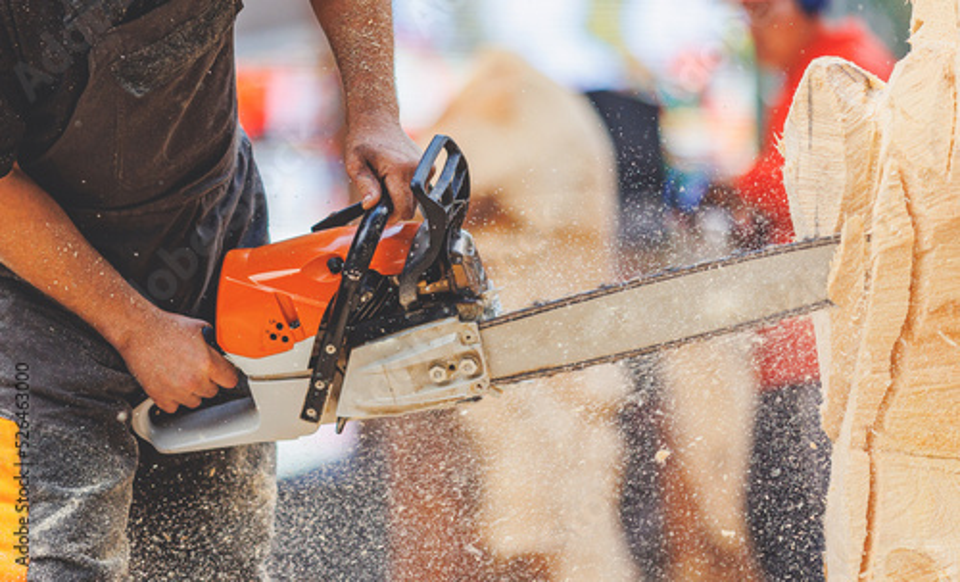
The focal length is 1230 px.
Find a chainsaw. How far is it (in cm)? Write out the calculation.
Position in the image: (438, 321)
Edges: (133, 413), (824, 269)
Apparent span = √((824 − 133)² + (413 − 269)²) = 706 px
Real span ≈ 80.0 cm
Distance = focal length × real span / apparent span = 1230 × 80.0 / 706 = 139.4 cm
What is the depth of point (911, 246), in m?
1.387
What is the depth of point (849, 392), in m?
1.492
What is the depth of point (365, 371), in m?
1.387
